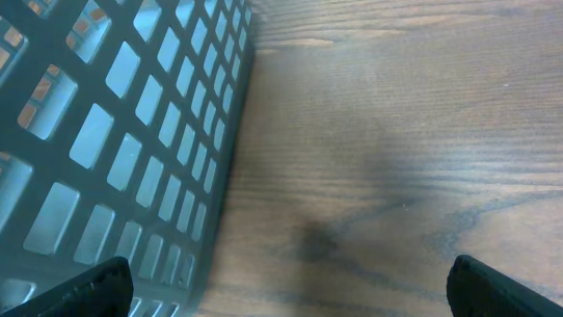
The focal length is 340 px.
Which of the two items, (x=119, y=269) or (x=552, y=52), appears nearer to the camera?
(x=119, y=269)

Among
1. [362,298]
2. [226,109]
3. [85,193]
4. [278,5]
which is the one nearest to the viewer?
[85,193]

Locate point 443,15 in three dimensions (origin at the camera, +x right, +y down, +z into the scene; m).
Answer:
(0.162, -0.144, 0.331)

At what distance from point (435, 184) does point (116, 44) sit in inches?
8.95

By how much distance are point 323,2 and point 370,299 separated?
317 millimetres

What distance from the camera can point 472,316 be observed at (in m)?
0.08

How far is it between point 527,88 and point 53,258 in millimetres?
333

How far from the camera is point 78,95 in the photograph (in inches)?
4.98

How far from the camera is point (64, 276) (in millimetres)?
122

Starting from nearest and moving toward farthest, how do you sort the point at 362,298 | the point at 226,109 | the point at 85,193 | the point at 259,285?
the point at 85,193
the point at 362,298
the point at 259,285
the point at 226,109

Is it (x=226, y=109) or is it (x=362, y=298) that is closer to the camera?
(x=362, y=298)

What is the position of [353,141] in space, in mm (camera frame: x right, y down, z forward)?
(62, -14, 288)

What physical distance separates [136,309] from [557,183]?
27.9cm

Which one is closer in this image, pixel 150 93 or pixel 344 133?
pixel 150 93

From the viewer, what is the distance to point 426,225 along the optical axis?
0.24 metres

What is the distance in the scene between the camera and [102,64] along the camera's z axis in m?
0.14

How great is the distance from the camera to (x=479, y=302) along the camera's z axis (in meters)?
0.08

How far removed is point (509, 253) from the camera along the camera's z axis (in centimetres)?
22.0

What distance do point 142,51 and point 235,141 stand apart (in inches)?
6.37

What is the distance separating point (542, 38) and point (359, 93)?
16.6 centimetres

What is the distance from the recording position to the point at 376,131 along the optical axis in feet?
0.94

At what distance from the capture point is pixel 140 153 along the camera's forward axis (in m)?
0.16

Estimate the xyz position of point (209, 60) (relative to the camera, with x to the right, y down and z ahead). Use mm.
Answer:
(-50, -68, 236)
